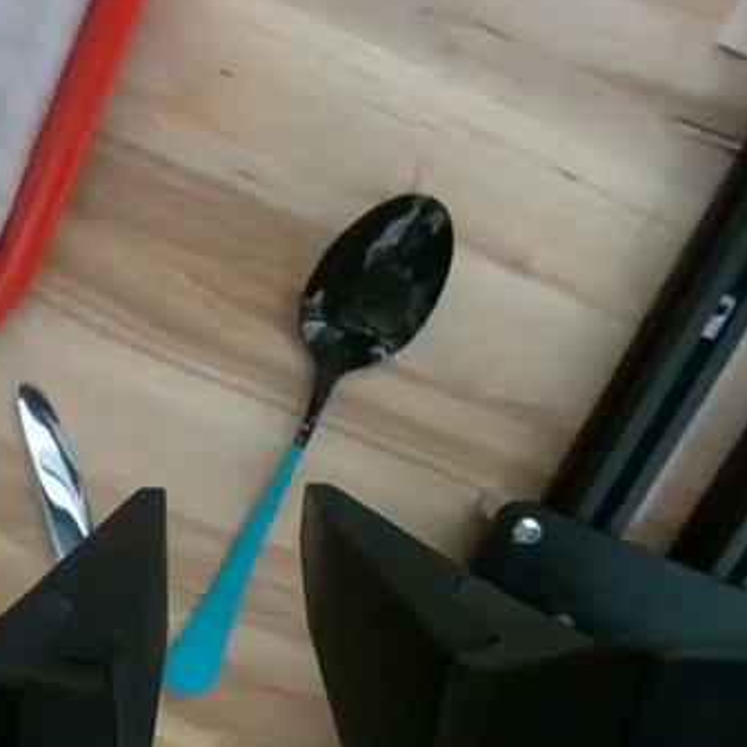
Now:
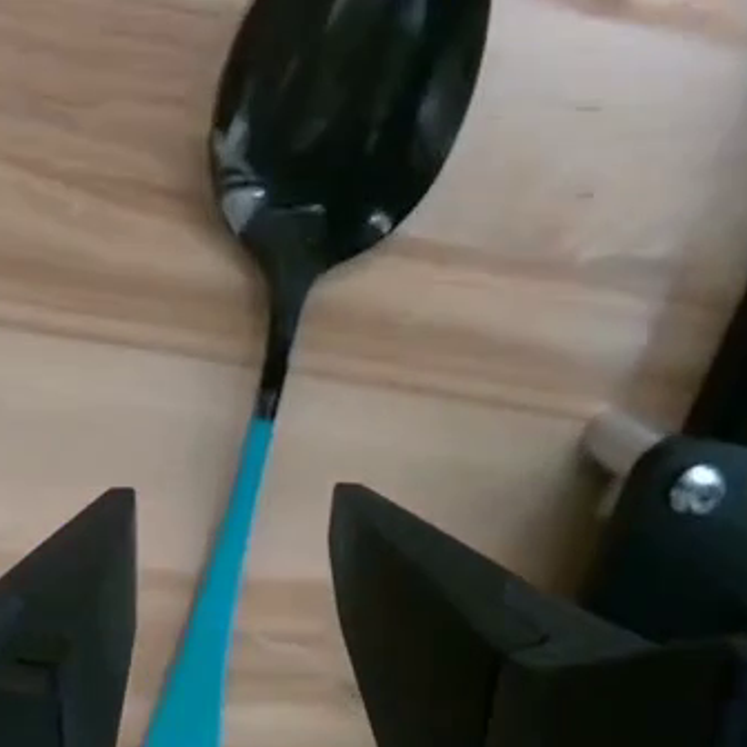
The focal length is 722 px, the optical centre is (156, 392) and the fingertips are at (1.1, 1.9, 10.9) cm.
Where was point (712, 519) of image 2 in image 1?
[533, 549]
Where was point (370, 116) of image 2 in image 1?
[387, 298]
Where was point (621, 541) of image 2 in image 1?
[483, 554]
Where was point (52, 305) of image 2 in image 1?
[197, 358]
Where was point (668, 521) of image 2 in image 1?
[510, 548]
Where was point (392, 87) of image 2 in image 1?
[401, 286]
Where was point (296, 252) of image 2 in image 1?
[335, 358]
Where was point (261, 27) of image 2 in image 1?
[343, 242]
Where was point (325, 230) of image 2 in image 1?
[353, 349]
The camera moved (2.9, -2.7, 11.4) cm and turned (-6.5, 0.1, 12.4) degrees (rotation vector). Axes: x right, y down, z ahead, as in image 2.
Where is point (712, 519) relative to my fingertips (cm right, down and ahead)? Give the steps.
Same point in image 1: (533, 549)
Lens distortion: small
With the camera's turn undone = (533, 549) rotated by (6.5, -0.1, -12.4) degrees = (543, 383)
Parallax in x = 543 - 712 = -169 px
Pixels from centre = 543 - 156 = 387 px
Depth = (focal length * move right - pixels from centre * move ahead) / parallax = (722 * 2.9 - 387 * 11.4) / (-169) = (2093.8 - 4411.8) / (-169) = -2318 / (-169) = 13.7 cm
Right of the camera: about 10.7 cm
Down from the camera: about 2.4 cm
From the fingertips = (right, down, depth) - fingertips = (10.7, 2.4, 13.7) - (1.1, 1.9, 10.9) = (9.6, 0.5, 2.8) cm
Between the fingers? no
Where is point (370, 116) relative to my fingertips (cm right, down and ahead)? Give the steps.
Same point in image 1: (387, 298)
Lens distortion: small
With the camera's turn undone = (387, 298) rotated by (6.5, -0.1, -12.4) degrees = (356, 165)
Parallax in y = 165 - 116 = 49 px
Pixels from centre = 165 - 392 = -227 px
Depth = (focal length * move down - pixels from centre * move ahead) / parallax = (722 * (-2.7) - (-227) * 11.4) / 49 = (-1949.4 - (-2587.8)) / 49 = 638.4 / 49 = 13.0 cm
Right of the camera = (x - centre x) * depth / focal length = (370 - 156) * 13.0 / 722 = 3.9 cm
Down from the camera = (y - centre y) * depth / focal length = (116 - 392) * 13.0 / 722 = -5.0 cm
From the fingertips = (right, down, depth) - fingertips = (3.9, -5.0, 13.0) - (1.1, 1.9, 10.9) = (2.8, -6.9, 2.1) cm
Between the fingers? no
